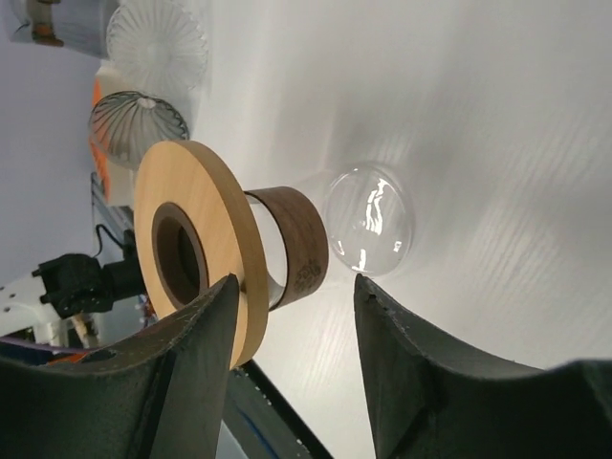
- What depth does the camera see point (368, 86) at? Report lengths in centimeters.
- 25.6 centimeters
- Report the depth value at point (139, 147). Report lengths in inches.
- 18.2 inches
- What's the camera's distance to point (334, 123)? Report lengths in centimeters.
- 28.5 centimeters
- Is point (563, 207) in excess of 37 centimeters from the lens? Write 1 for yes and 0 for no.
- 0
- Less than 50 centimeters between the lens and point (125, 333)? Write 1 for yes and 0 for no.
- 0
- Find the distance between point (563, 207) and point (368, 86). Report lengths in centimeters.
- 14.1 centimeters
